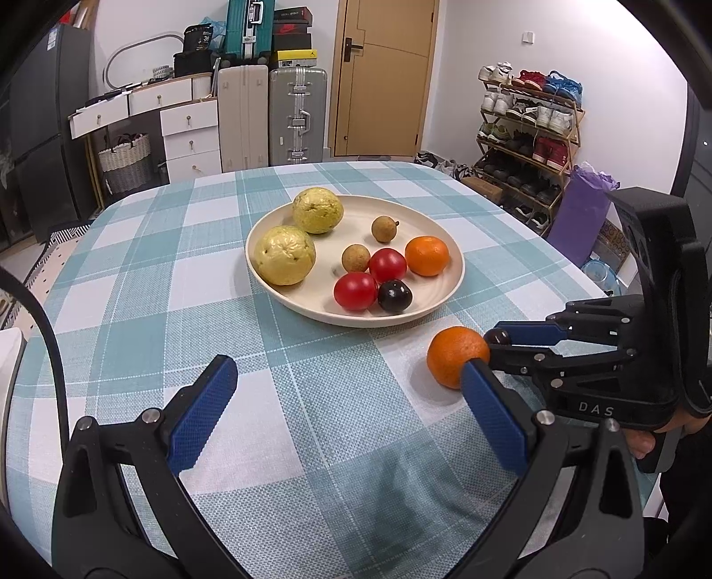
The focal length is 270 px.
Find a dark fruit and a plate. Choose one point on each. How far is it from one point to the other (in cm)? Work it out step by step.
Dark fruit: at (394, 294), depth: about 22.9 cm
Plate: at (310, 298), depth: about 25.0 cm
Difference in the image plane: about 7.4 cm
Depth difference = 25.0 - 22.9 = 2.1 cm
Straight-line distance = sqrt(difference in the image plane^2 + depth difference^2) = sqrt(7.4^2 + 2.1^2) = 7.7 cm
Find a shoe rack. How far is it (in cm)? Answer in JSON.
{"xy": [562, 173], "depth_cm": 128.8}
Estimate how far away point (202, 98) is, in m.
1.208
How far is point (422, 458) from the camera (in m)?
0.147
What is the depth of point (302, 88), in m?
1.435
